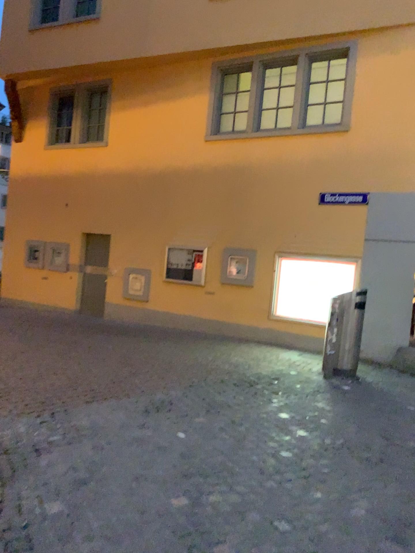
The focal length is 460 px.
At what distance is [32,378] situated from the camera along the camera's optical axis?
4.77 meters

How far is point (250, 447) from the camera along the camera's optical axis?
347 cm

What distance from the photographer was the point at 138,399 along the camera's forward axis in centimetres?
440

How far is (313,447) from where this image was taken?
3.59 metres

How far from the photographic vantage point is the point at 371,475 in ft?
10.4

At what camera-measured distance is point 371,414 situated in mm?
4613

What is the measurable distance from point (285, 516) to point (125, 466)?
3.46 ft

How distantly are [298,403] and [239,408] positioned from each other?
695mm

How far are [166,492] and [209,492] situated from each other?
0.25m

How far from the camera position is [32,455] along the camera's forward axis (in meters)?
3.01

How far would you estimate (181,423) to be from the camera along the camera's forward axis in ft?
12.7

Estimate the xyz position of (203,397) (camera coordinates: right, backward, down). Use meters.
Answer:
(-0.04, -4.64, 1.28)

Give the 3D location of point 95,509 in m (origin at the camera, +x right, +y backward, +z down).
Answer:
(-0.59, -2.43, 1.27)

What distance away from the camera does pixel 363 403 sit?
4977 millimetres

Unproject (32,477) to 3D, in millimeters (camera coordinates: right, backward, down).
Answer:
(-1032, -2725, 1227)
